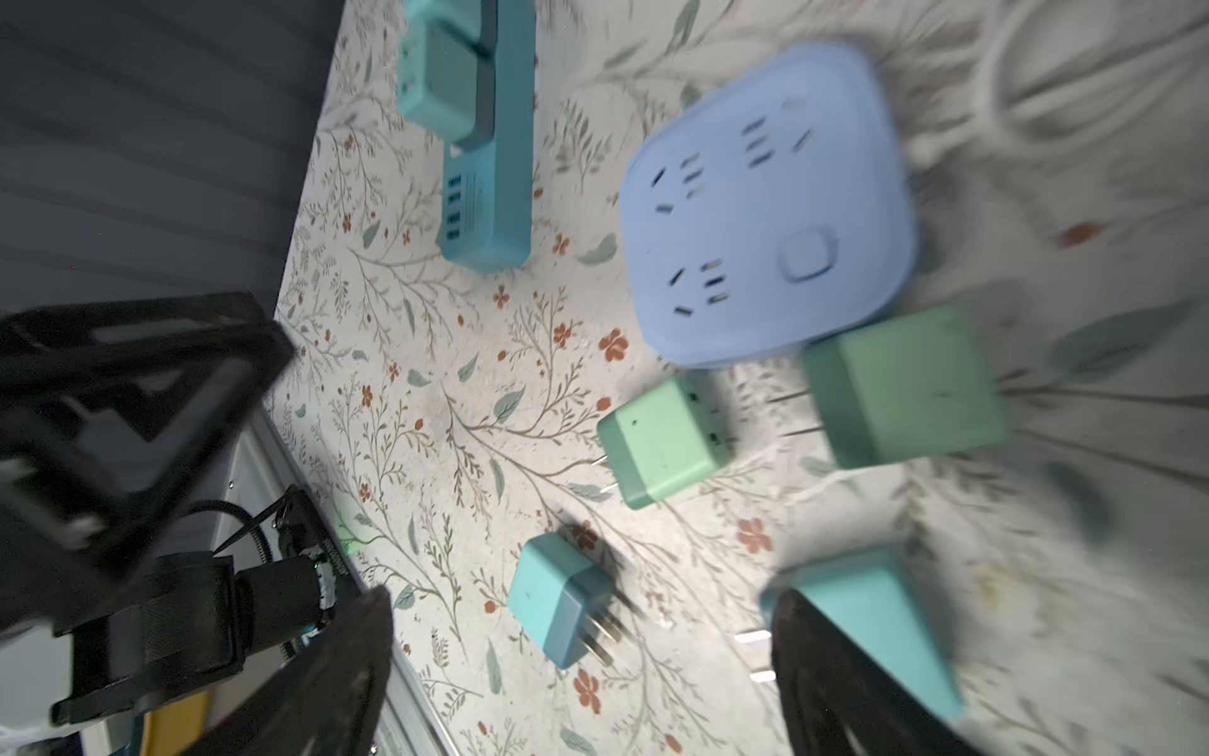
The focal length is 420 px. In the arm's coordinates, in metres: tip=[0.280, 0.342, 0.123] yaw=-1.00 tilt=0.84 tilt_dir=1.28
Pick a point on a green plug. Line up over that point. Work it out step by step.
Green plug: at (668, 438)
Where the gripper would land: (729, 520)
Gap right in the image: about -0.015 m
Gap up in the image: about 0.034 m
Image right, in the arm's axes = (cos(yaw), sin(yaw)) = (cos(-1.00), sin(-1.00)) = (0.540, -0.841)
Image up, in the arm's axes = (-sin(yaw), cos(yaw)) = (0.841, 0.540)
Move = gap right * image right + gap up * image up = -0.015 * (0.540, -0.841) + 0.034 * (0.841, 0.540) = (0.020, 0.031) m
Goal = tip + move = (0.280, 0.342) + (0.020, 0.031) = (0.300, 0.373) m
Length of the move = sqrt(0.020^2 + 0.031^2) = 0.037 m
Lined up before moving (within 0.02 m)? 0.037 >= 0.02, so no
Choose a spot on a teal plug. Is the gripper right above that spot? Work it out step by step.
Teal plug: at (559, 605)
Where the gripper would land: (729, 520)
Gap right in the image: about -0.076 m
Gap up in the image: about -0.040 m
Image right, in the arm's axes = (cos(yaw), sin(yaw)) = (cos(-1.00), sin(-1.00)) = (0.540, -0.841)
Image up, in the arm's axes = (-sin(yaw), cos(yaw)) = (0.841, 0.540)
Move = gap right * image right + gap up * image up = -0.076 * (0.540, -0.841) + (-0.040) * (0.841, 0.540) = (-0.075, 0.042) m
Goal = tip + move = (0.280, 0.342) + (-0.075, 0.042) = (0.205, 0.384) m
Length of the move = sqrt((-0.075)^2 + 0.042^2) = 0.086 m
Lined up (within 0.02 m)? 0.086 >= 0.02, so no
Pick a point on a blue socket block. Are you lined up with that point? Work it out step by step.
Blue socket block: at (772, 203)
Where the gripper would land: (729, 520)
Gap right in the image: about 0.032 m
Gap up in the image: about 0.113 m
Image right, in the arm's axes = (cos(yaw), sin(yaw)) = (cos(-1.00), sin(-1.00)) = (0.540, -0.841)
Image up, in the arm's axes = (-sin(yaw), cos(yaw)) = (0.841, 0.540)
Move = gap right * image right + gap up * image up = 0.032 * (0.540, -0.841) + 0.113 * (0.841, 0.540) = (0.112, 0.034) m
Goal = tip + move = (0.280, 0.342) + (0.112, 0.034) = (0.392, 0.376) m
Length of the move = sqrt(0.112^2 + 0.034^2) = 0.117 m
Lined up (within 0.02 m)? 0.117 >= 0.02, so no
